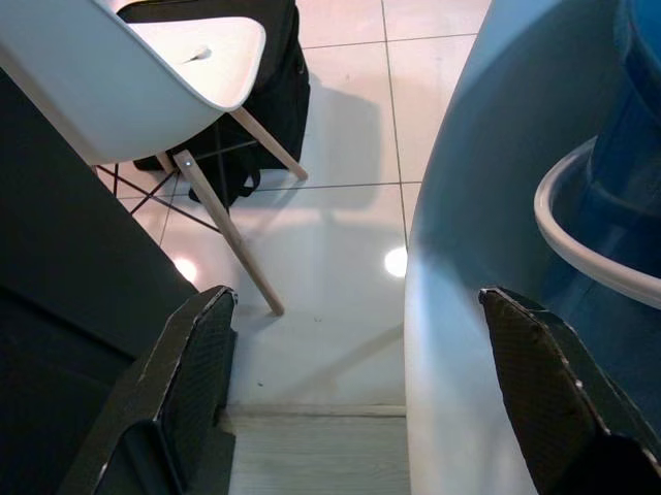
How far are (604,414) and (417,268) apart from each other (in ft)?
1.387

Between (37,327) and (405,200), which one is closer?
(37,327)

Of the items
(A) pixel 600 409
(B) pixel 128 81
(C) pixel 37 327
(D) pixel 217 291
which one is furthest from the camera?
(B) pixel 128 81

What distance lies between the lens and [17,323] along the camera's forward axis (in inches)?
12.44

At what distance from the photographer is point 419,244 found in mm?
493

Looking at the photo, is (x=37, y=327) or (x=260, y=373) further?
(x=260, y=373)

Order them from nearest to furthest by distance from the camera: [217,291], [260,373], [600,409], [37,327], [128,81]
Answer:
[600,409]
[217,291]
[37,327]
[128,81]
[260,373]

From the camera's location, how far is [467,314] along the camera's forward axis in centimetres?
43.6

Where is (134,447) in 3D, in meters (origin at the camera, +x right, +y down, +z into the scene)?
(-0.031, 0.032, 0.066)

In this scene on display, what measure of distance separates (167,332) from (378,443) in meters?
0.796

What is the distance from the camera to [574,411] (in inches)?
2.77

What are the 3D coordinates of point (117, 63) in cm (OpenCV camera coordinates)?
(-21.8, -18.4, 42.3)

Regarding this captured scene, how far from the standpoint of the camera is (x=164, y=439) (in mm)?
68

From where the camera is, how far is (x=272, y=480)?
0.775m

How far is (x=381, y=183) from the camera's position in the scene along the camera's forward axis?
1.091 m

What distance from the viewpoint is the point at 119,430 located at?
0.064 metres

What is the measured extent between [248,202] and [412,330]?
71.9cm

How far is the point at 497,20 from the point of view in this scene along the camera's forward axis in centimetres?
35.2

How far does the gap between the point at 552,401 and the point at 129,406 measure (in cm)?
7.4

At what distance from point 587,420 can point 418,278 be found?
0.416 meters

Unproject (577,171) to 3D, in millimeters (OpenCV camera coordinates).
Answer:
(157, -47, 269)

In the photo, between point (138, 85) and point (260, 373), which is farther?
point (260, 373)

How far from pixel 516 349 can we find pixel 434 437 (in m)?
0.346
